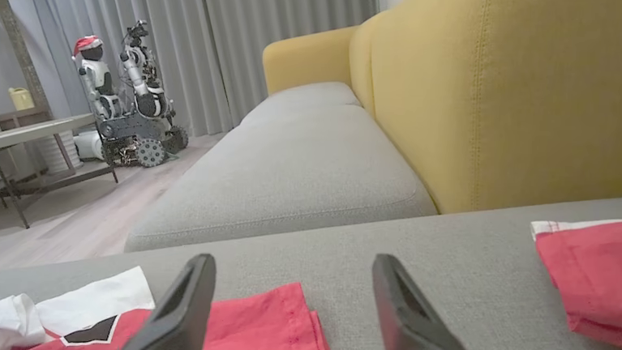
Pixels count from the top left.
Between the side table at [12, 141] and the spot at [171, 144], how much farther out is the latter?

1.20 metres.

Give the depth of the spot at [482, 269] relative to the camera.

0.34 metres.

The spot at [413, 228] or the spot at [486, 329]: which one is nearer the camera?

The spot at [486, 329].

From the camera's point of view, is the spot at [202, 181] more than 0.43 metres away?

Yes.

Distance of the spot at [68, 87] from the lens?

3.77 metres.

